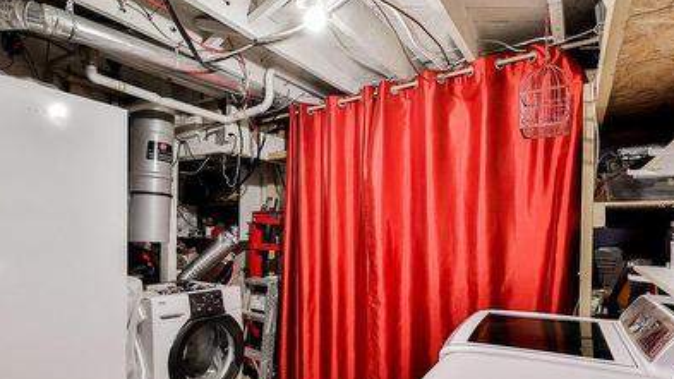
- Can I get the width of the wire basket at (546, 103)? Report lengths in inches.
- Around 9.2 in, I'd say.
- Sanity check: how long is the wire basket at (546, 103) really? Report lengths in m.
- That's around 0.347 m.
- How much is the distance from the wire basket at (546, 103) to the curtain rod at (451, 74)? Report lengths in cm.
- Approximately 50.6 cm.
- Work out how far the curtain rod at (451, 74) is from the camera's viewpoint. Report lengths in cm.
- Close to 247.7 cm.
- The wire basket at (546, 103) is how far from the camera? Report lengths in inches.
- I'd say 86.5 in.
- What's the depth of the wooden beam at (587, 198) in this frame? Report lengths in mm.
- About 2176 mm from the camera.
